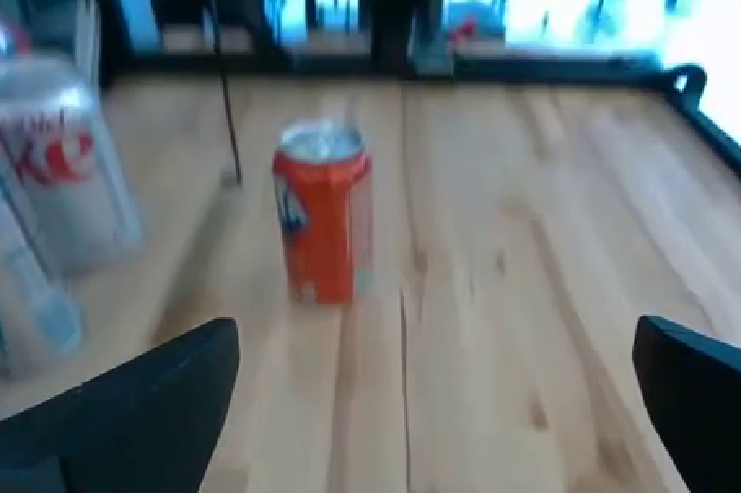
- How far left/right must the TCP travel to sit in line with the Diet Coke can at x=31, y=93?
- 26.5 centimetres left, approximately.
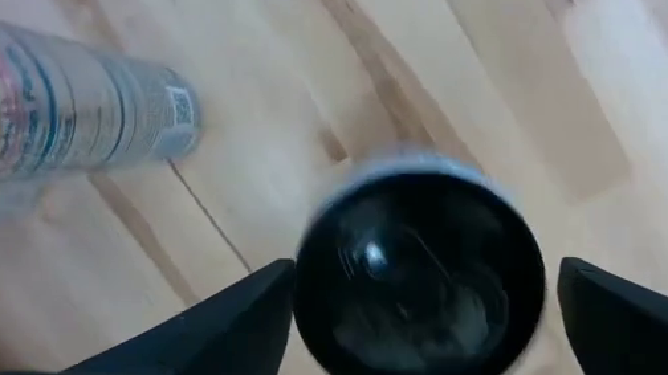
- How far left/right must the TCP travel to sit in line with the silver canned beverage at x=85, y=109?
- 11.2 centimetres left, approximately.
